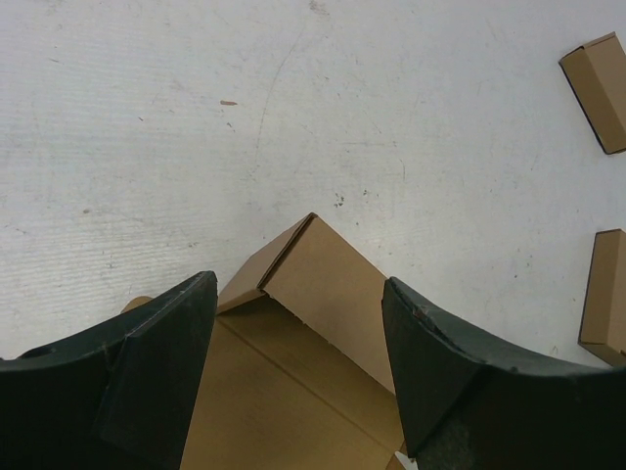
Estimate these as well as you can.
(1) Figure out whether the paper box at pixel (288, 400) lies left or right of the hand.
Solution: Left for the paper box at pixel (288, 400).
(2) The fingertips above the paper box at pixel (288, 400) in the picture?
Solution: Yes.
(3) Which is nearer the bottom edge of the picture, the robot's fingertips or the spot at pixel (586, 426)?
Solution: The spot at pixel (586, 426) is closer to the bottom edge than the robot's fingertips.
